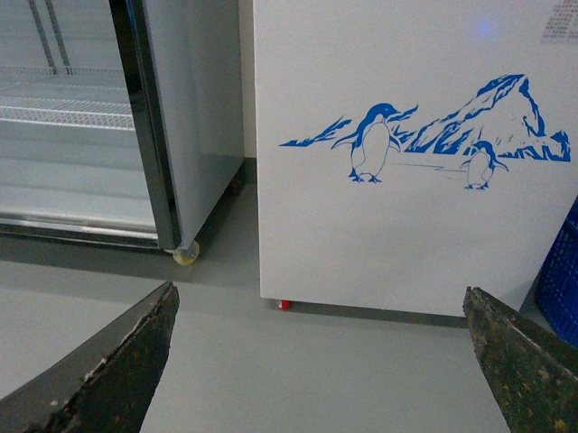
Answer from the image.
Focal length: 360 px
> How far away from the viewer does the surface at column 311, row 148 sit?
54.5 centimeters or so.
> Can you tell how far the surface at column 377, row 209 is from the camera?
Roughly 58.3 centimeters.
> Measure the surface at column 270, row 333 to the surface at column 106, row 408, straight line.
Estimated: 72.1 centimeters.
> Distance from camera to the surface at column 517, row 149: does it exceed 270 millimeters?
Yes.
